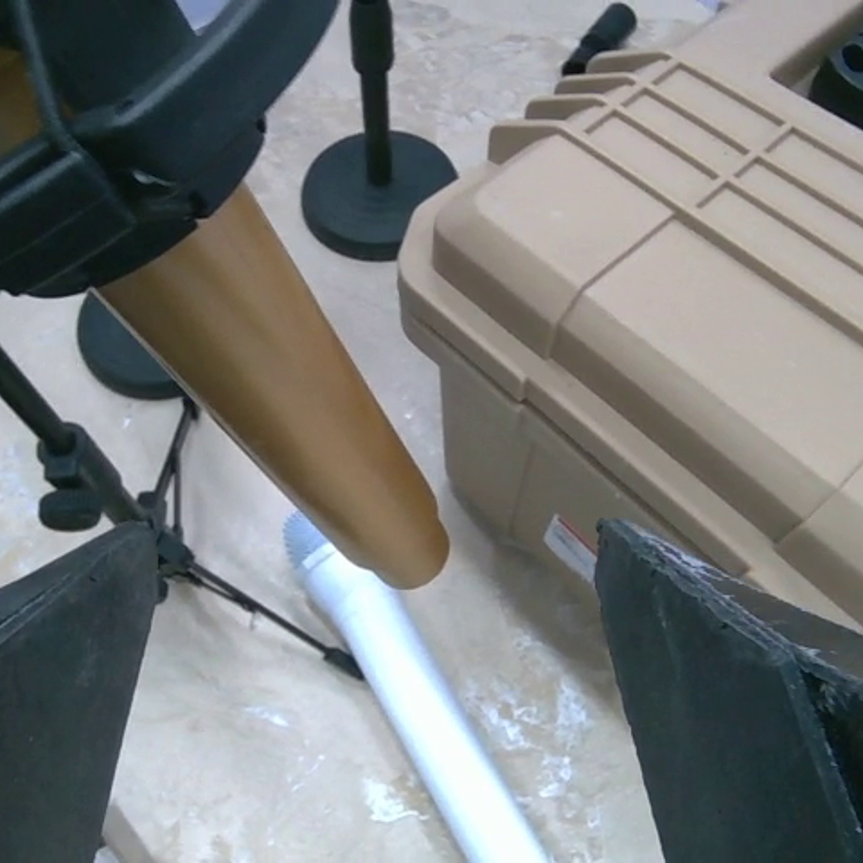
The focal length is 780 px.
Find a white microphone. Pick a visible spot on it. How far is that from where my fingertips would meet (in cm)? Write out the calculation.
Where the fingertips would meet: at (369, 581), depth ≈ 14.8 cm
White microphone: at (356, 601), depth ≈ 37.4 cm
Ahead = object depth - fingertip depth = 37.4 - 14.8 = 22.6 cm
Right of the fingertips ≈ -0.9 cm
Down from the fingertips ≈ 5.0 cm
Total distance = √(ahead² + right² + down²) = √(22.6² + (-0.9)² + 5.0²) = 23.2 cm
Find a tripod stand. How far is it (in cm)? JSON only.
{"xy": [87, 495], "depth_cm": 28.7}
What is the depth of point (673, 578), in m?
0.109
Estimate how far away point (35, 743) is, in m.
0.095
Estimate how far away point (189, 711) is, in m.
0.391
